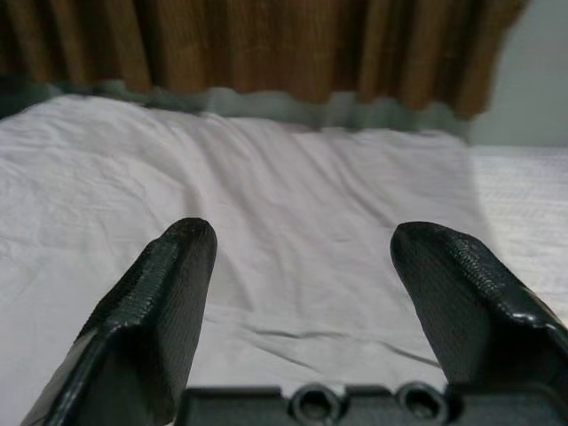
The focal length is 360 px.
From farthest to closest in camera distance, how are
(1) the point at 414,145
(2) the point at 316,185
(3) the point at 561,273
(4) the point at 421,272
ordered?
(1) the point at 414,145 → (2) the point at 316,185 → (3) the point at 561,273 → (4) the point at 421,272

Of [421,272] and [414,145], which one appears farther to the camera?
[414,145]

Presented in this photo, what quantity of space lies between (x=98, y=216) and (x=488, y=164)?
89.7cm

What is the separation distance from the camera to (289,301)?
0.484 meters

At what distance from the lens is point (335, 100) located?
3.333 feet

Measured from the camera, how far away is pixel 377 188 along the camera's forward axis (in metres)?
0.749

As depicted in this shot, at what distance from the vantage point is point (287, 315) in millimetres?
460

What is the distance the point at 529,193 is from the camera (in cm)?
78.0

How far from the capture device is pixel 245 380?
35.0 centimetres

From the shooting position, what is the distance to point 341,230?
62.0cm

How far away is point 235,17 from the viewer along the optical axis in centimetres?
91.5

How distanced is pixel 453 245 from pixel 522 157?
104.4cm

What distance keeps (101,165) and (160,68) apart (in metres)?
0.396

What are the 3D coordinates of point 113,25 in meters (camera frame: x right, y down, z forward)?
(-0.451, -0.484, 0.936)

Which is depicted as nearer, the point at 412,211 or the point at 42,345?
the point at 42,345

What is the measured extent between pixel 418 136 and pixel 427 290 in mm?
961

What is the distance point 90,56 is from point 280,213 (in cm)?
78.9

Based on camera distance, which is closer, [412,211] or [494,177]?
[412,211]

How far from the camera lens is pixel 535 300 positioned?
62 mm

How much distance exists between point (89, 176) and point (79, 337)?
78.8 centimetres

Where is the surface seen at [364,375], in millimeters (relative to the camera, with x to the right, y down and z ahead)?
(79, 165, 354)

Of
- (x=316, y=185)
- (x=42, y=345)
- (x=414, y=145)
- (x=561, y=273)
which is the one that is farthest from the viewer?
(x=414, y=145)

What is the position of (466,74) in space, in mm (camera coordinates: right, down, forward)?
(448, -331, 879)
